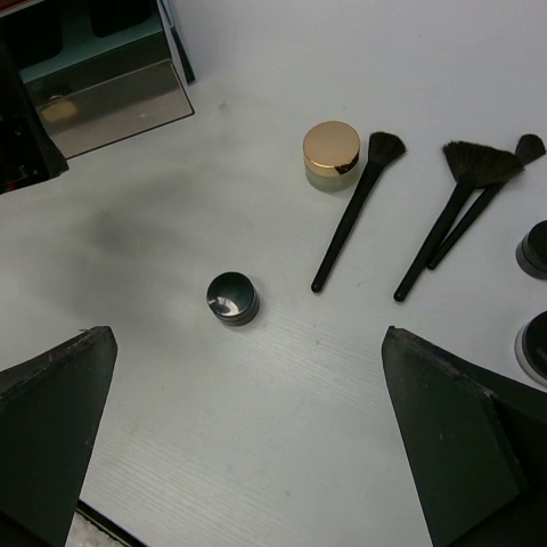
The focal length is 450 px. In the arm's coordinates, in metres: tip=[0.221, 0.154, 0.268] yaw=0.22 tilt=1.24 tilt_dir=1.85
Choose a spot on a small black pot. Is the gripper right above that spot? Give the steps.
Small black pot: at (233, 296)
Spot straight below the gripper: (307, 407)
Offset right in the picture ≈ -0.060 m
Offset up in the picture ≈ 0.097 m
Picture right, in the arm's axes = (cos(yaw), sin(yaw)) = (cos(0.22), sin(0.22)) = (0.976, 0.218)
Picture up, in the arm's axes = (-sin(yaw), cos(yaw)) = (-0.218, 0.976)
Move = offset right × picture right + offset up × picture up = -0.060 × (0.976, 0.218) + 0.097 × (-0.218, 0.976) = (-0.080, 0.082) m
Goal = tip + move = (0.221, 0.154) + (-0.080, 0.082) = (0.141, 0.236) m
Distance to move = √((-0.080)² + 0.082²) = 0.115 m
Lined up (within 0.02 m)? 0.115 ≥ 0.02, so no
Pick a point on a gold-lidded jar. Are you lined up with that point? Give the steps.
Gold-lidded jar: at (332, 152)
Spot straight below the gripper: (307, 407)
Offset right in the picture ≈ 0.039 m
Offset up in the picture ≈ 0.232 m
Picture right, in the arm's axes = (cos(yaw), sin(yaw)) = (cos(0.22), sin(0.22)) = (0.976, 0.218)
Picture up, in the arm's axes = (-sin(yaw), cos(yaw)) = (-0.218, 0.976)
Move = offset right × picture right + offset up × picture up = 0.039 × (0.976, 0.218) + 0.232 × (-0.218, 0.976) = (-0.013, 0.235) m
Goal = tip + move = (0.221, 0.154) + (-0.013, 0.235) = (0.208, 0.389) m
Distance to move = √((-0.013)² + 0.235²) = 0.235 m
Lined up (within 0.02 m)? 0.235 ≥ 0.02, so no
